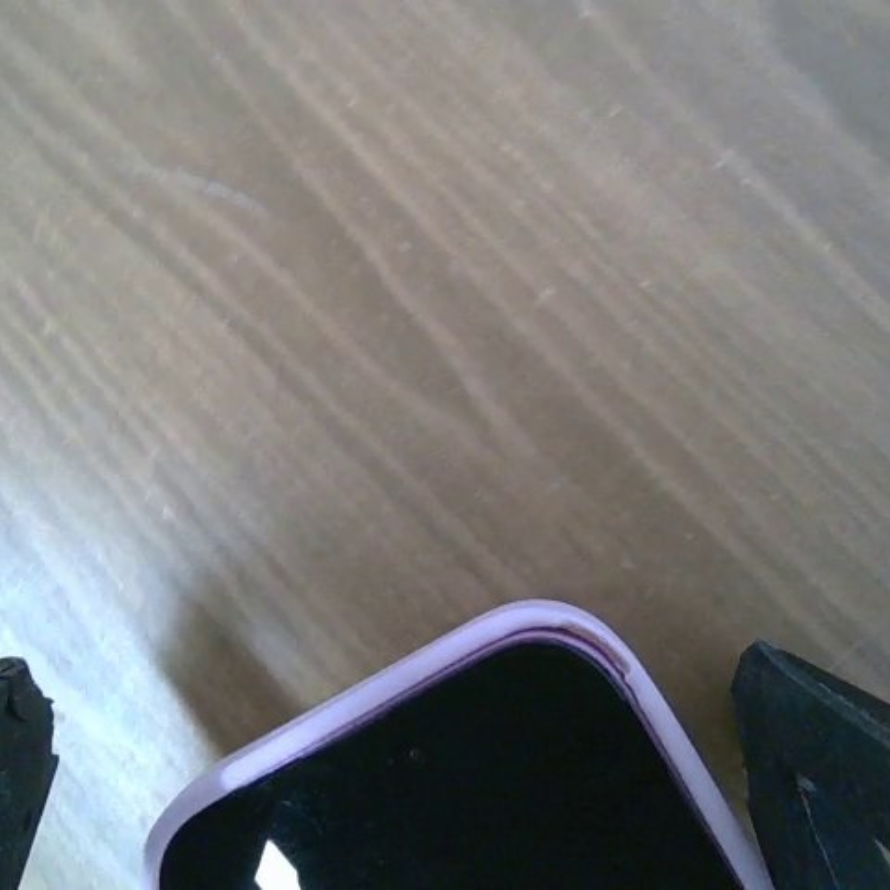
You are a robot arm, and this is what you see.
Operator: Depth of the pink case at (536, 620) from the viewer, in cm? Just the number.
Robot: 10.0
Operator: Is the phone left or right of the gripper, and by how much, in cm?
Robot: right: 1.6
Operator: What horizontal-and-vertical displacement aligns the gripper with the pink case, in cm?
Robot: right: 2.0, up: 0.6
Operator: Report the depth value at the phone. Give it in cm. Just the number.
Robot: 9.3
